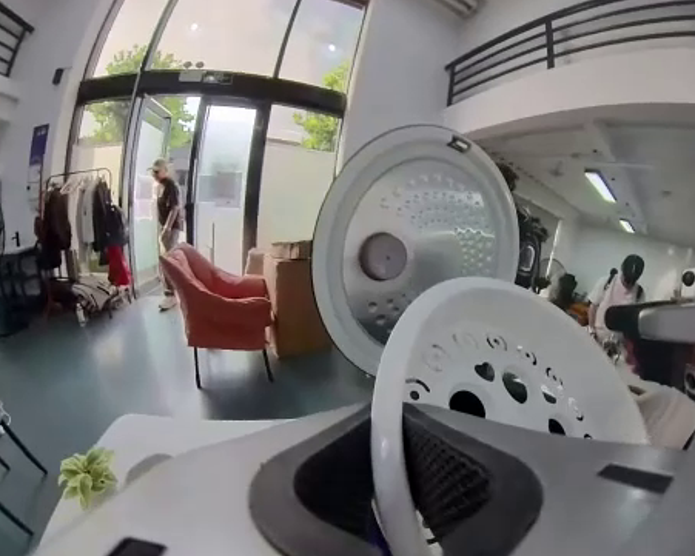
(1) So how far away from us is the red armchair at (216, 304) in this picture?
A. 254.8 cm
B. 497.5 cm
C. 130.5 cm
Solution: C
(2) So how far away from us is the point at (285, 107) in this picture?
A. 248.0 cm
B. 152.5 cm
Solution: A
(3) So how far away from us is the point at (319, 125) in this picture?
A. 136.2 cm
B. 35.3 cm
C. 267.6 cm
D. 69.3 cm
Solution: C
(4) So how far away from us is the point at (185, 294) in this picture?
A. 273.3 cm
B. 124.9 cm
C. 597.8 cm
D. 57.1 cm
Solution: B
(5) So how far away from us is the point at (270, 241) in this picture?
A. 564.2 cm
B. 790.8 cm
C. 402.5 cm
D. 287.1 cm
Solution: D
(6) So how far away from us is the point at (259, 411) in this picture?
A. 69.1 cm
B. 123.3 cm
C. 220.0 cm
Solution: B
